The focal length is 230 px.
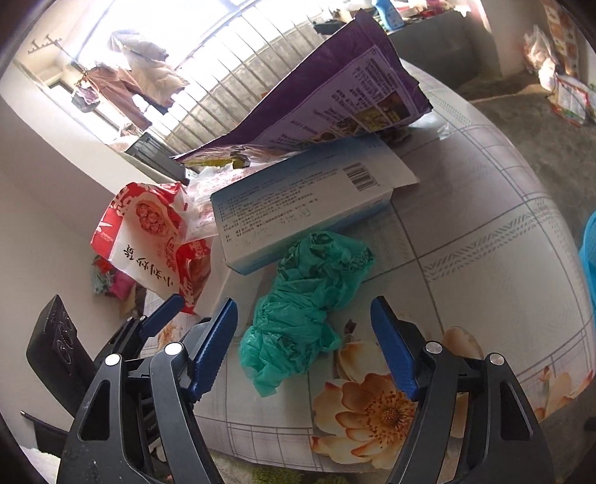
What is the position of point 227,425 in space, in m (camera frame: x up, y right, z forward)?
(-0.160, -0.064, 0.150)

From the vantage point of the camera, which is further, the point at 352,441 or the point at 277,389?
the point at 277,389

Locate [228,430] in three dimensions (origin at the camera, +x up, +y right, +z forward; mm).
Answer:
(-162, -62, 146)

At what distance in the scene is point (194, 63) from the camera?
4.340ft

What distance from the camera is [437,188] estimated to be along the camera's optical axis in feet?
0.472

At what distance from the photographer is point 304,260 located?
0.137 m

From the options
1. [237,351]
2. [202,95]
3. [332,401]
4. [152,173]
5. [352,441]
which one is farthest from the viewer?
[202,95]

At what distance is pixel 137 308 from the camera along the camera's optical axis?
0.703m

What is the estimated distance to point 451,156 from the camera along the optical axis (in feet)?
0.480

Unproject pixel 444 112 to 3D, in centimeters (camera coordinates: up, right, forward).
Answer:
(12.9, 14.2, 16.9)

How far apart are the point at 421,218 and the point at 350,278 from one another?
0.065 metres

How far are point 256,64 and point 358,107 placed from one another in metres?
1.935

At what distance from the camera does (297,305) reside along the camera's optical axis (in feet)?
0.419

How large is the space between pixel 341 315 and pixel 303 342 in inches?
1.37

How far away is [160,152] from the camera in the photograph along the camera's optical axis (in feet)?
4.523

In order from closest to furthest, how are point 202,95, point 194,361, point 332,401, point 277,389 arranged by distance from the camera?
point 194,361
point 332,401
point 277,389
point 202,95

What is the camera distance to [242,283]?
21.1 centimetres

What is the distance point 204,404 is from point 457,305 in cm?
23.5

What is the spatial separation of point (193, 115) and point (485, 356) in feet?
6.554

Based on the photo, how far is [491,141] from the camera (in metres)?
0.125

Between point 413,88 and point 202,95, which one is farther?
point 202,95

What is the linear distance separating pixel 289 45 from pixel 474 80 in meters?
1.476

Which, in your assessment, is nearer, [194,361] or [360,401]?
[194,361]
